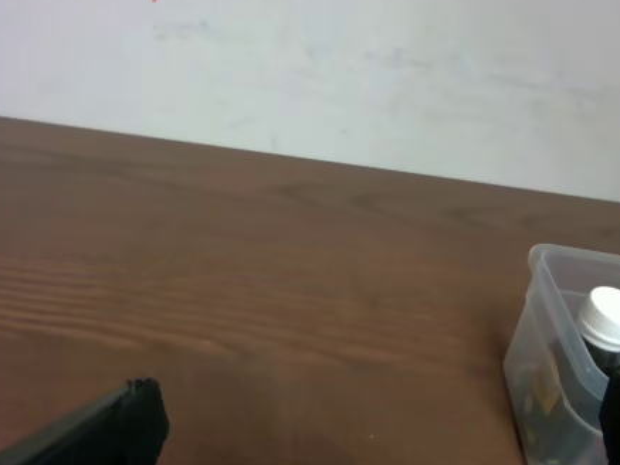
Is the bottle cap near (x=613, y=312) further left than the gripper is? True or false?
Answer:
false
i need the depth for the bottle cap near (x=613, y=312)
Answer in cm. Round it. Leave out the unit.
Answer:
23
